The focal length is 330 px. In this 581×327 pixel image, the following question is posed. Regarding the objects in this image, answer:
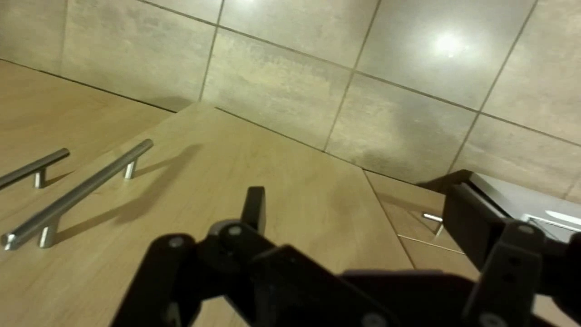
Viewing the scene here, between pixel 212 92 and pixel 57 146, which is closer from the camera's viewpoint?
pixel 57 146

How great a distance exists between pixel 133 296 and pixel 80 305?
0.219 m

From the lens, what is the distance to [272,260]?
92 mm

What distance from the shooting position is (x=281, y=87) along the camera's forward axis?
0.856 metres

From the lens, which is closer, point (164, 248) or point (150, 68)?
point (164, 248)

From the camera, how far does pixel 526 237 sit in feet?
0.369

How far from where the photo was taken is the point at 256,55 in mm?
829

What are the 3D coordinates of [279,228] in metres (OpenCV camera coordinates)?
(-0.018, 0.085, 0.443)

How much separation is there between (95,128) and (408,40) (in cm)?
71.0

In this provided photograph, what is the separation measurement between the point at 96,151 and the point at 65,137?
0.182ft

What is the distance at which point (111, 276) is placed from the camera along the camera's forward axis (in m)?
0.287

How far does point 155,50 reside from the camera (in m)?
0.825

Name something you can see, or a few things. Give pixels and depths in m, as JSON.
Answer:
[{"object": "cabinet door", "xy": [255, 173], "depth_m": 0.588}, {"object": "slim bar handle", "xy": [82, 190], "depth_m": 0.307}]

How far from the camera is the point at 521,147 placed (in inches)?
35.79

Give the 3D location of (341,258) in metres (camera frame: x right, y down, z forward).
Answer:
(0.062, 0.120, 0.423)

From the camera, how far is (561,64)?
2.745 feet

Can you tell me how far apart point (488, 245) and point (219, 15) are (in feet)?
2.676

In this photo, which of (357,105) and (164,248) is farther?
(357,105)
